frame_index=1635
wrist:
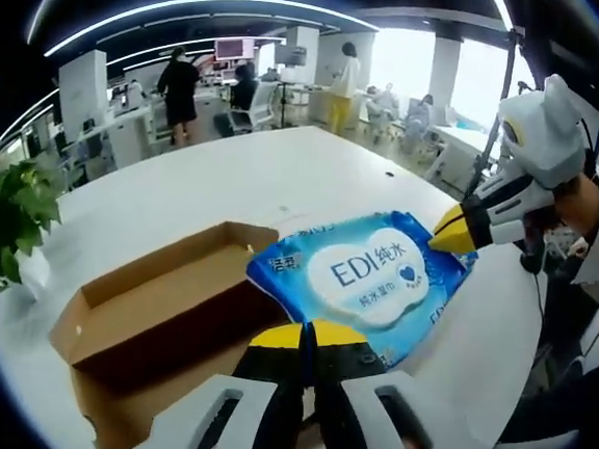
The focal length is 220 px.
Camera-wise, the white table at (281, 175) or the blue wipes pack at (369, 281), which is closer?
blue wipes pack
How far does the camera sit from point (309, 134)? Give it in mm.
910
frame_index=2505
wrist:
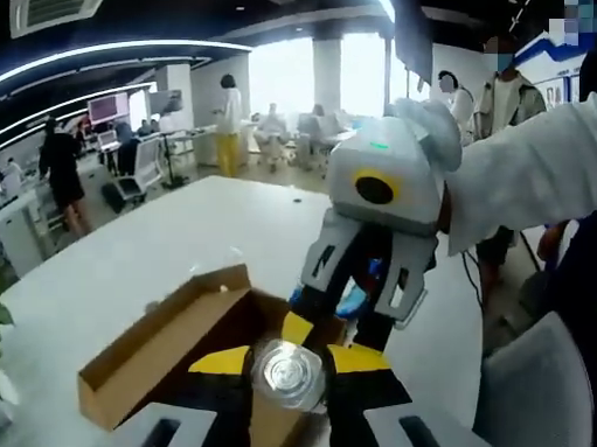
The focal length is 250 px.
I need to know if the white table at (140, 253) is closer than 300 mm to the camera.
no
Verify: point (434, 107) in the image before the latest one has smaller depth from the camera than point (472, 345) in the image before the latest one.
no
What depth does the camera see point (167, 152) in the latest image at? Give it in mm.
3356
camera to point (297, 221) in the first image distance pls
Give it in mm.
437
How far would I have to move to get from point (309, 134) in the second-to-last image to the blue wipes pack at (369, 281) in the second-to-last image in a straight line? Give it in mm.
881
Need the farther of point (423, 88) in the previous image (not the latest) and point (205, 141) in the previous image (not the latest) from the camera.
point (423, 88) in the previous image (not the latest)
